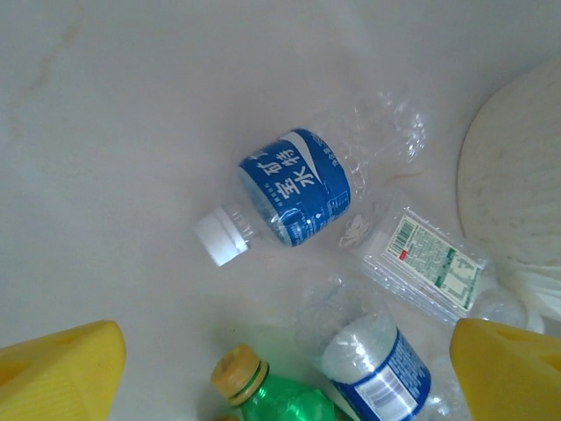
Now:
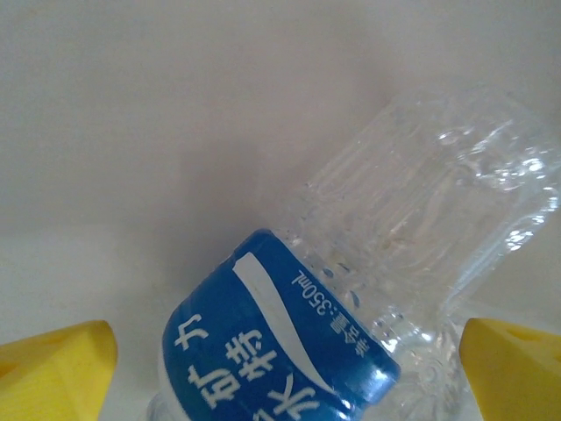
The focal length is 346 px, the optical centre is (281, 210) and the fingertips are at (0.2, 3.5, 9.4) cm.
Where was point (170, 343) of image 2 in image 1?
[247, 160]
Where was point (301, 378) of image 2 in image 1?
[308, 169]
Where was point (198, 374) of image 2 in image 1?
[262, 164]
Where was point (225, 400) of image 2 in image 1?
[274, 172]
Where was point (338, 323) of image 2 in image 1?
[327, 150]
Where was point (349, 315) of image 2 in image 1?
[331, 149]
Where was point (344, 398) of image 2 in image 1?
[324, 184]
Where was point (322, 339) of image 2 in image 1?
[318, 154]
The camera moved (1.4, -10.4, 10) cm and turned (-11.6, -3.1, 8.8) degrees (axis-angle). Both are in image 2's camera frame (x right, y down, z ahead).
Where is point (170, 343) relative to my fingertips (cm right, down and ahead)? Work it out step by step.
In image 1: (247, 160)
Lens distortion: small
Without the rotation = (247, 160) rotated by (11.6, 3.1, -8.8) degrees = (251, 91)
Shift in y = 91 - 343 = -252 px
Pixels from centre = 91 - 210 = -119 px
Depth = (focal length · move down - pixels from centre · move ahead) / shift = (346 · (-10.4) - (-119) · 10) / (-252) = (-3598.4 - (-1190)) / (-252) = -2408.4 / (-252) = 9.6 cm
Right of the camera = (x - centre x) · depth / focal length = (170 - 281) · 9.6 / 346 = -3.1 cm
Down from the camera = (y - centre y) · depth / focal length = (343 - 210) · 9.6 / 346 = 3.7 cm
Offset = (right, down, depth) - fingertips = (-3.1, 3.7, 9.6) - (0.2, 3.5, 9.4) = (-3.3, 0.2, 0.2) cm
Between the fingers? maybe
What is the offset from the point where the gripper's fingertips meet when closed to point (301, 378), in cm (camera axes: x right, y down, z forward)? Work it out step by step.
In image 1: (308, 169)
Lens distortion: small
Without the rotation = (308, 169) rotated by (11.6, 3.1, -8.8) degrees = (316, 90)
Shift in y = 90 - 378 = -288 px
Pixels from centre = 90 - 210 = -120 px
Depth = (focal length · move down - pixels from centre · move ahead) / shift = (346 · (-10.4) - (-120) · 10) / (-288) = (-3598.4 - (-1200)) / (-288) = -2398.4 / (-288) = 8.3 cm
Right of the camera = (x - centre x) · depth / focal length = (301 - 281) · 8.3 / 346 = 0.5 cm
Down from the camera = (y - centre y) · depth / focal length = (378 - 210) · 8.3 / 346 = 4.0 cm
Offset = (right, down, depth) - fingertips = (0.5, 4.0, 8.3) - (0.2, 3.5, 9.4) = (0.3, 0.5, -1.1) cm
Between the fingers? yes
